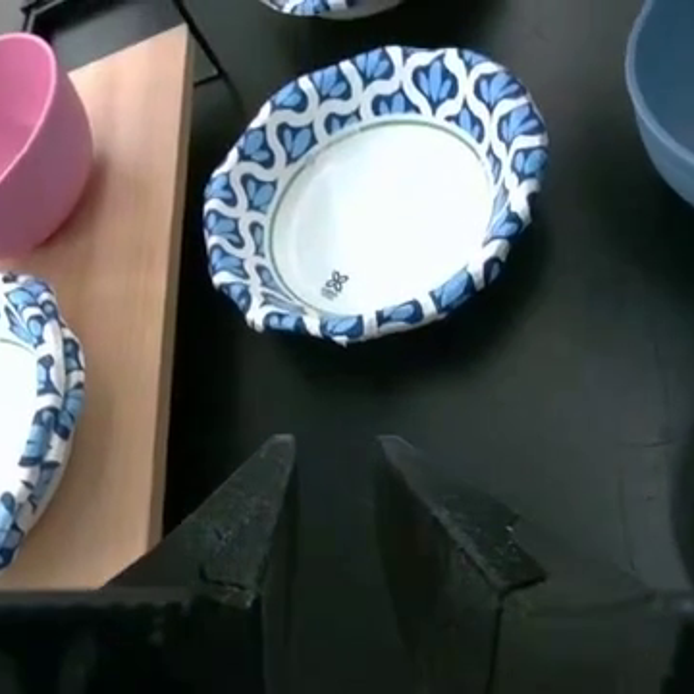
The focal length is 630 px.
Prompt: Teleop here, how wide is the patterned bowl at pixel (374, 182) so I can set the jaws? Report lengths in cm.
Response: about 17.7 cm

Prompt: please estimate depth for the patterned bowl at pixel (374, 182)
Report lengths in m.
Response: about 0.364 m

